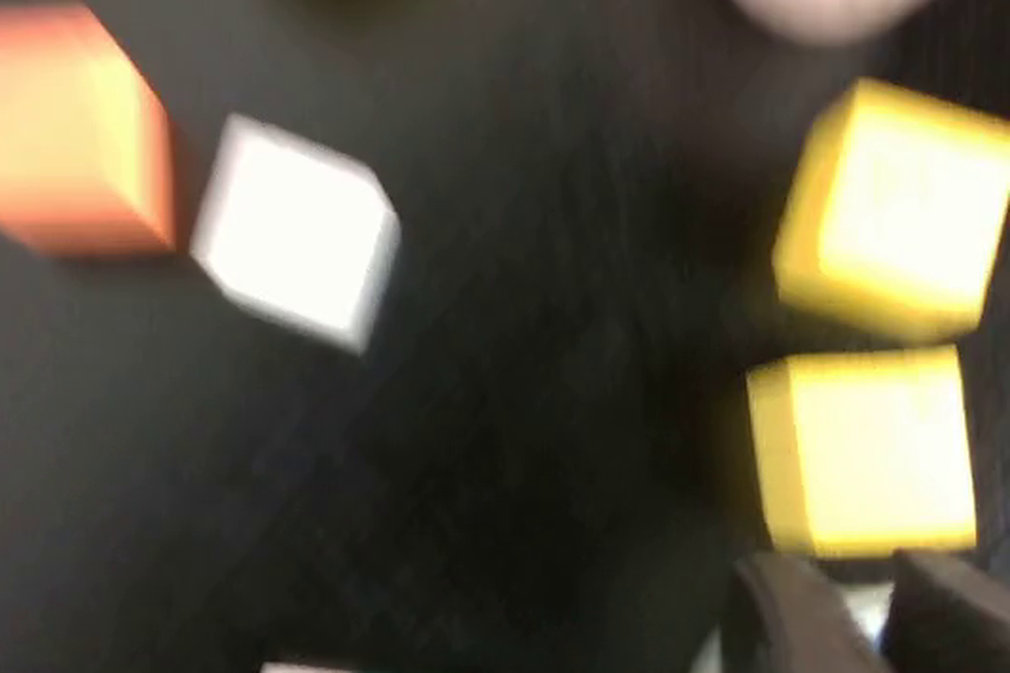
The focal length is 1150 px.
Looking through the camera, the orange block at (48, 126) is about 0.28 m away.
The breadth of the white block at (296, 237) is about 0.05 m.
Measured from the camera, the white block at (296, 237) is 0.28 m away.
